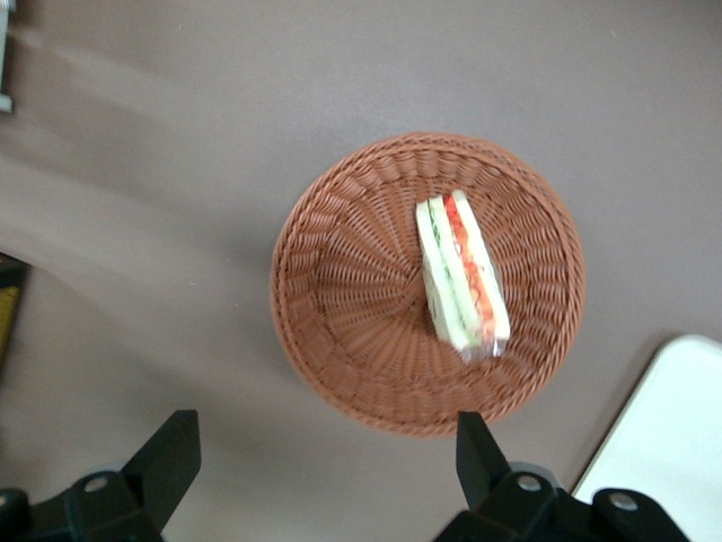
distance from camera to the spot at pixel x=461, y=402	45.2 cm
sensor-to-spot at pixel x=426, y=481 distance	51.0 cm
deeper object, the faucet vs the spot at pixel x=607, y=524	no faucet in this image
